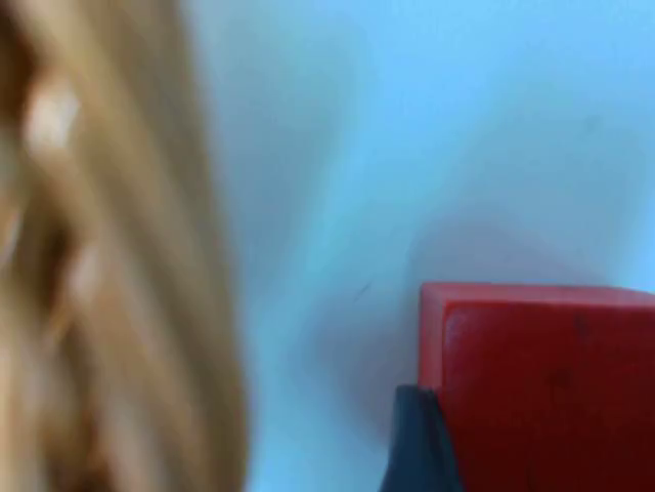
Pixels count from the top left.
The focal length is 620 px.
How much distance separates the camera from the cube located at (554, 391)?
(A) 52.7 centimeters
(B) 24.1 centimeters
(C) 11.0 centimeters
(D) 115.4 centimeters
(C) 11.0 centimeters
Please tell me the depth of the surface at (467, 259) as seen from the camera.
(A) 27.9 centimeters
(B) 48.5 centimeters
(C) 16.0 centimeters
(C) 16.0 centimeters
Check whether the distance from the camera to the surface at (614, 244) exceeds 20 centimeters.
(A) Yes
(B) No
(B) No
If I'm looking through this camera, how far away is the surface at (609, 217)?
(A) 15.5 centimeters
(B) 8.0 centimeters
(A) 15.5 centimeters
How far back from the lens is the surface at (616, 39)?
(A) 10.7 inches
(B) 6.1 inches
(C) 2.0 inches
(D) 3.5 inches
(B) 6.1 inches
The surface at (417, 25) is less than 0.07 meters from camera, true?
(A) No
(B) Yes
(A) No
